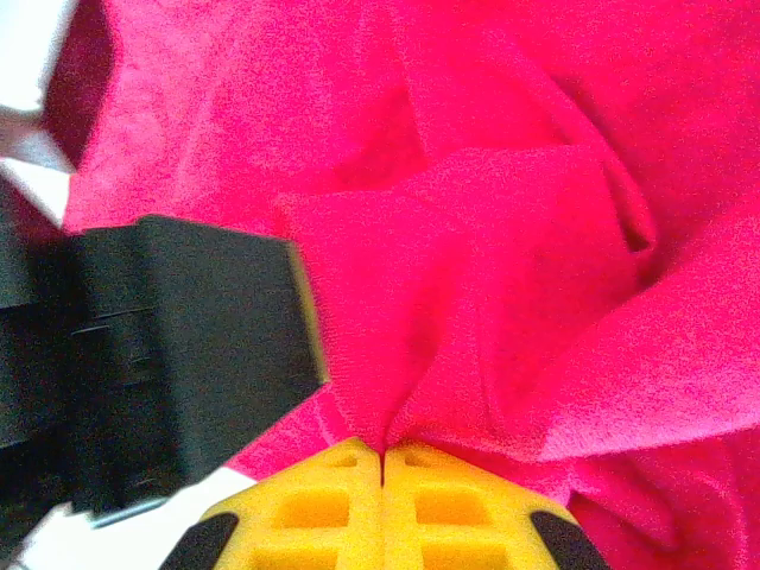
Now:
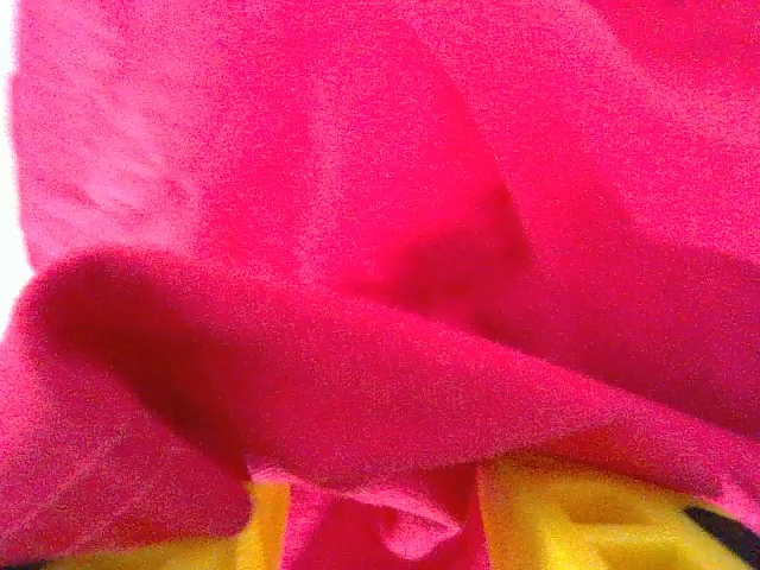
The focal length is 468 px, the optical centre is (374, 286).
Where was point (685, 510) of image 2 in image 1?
on the gripper
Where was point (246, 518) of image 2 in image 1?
on the gripper
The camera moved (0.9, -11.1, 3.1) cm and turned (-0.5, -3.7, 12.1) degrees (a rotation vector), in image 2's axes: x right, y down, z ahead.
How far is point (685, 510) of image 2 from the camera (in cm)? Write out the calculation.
Match in image 1: it moves with the camera, so can't triangulate
Depth ~ 6.2 cm
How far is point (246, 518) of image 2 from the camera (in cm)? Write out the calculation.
Match in image 1: it moves with the camera, so can't triangulate
Depth ~ 6.7 cm
